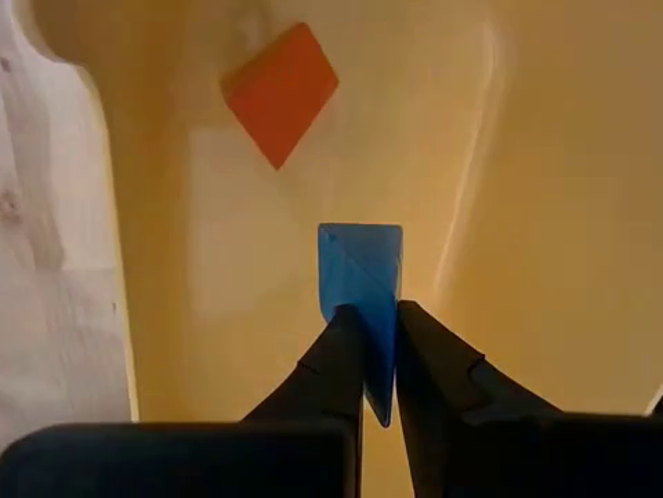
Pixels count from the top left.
camera proximity the orange block at (281,91) vs the surface at (316,430) ... The surface at (316,430).
the surface at (315,90) observed depth ... 7.6 inches.
the surface at (421,271) vs the surface at (582,40) nearer ... The surface at (582,40).
the surface at (26,414) or the surface at (362,354) nearer camera ... The surface at (362,354).
line length the orange block at (281,91) to the surface at (421,271) ... 5.2 inches.
distance between the surface at (316,430) and the surface at (26,414) ... 10.4 inches.
the surface at (315,90) ↔ the surface at (582,40) distance ... 4.2 inches.
